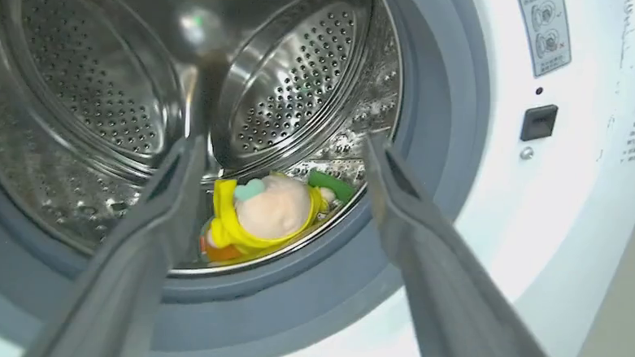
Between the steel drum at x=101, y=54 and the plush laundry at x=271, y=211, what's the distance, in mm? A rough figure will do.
roughly 322 millimeters
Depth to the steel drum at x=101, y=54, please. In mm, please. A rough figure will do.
roughly 490 millimeters
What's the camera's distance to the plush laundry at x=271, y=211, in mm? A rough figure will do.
roughly 400 millimeters
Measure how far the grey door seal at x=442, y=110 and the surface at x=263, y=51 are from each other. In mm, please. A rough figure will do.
roughly 378 millimeters
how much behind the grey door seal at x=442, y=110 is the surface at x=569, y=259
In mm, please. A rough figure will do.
roughly 74 millimeters
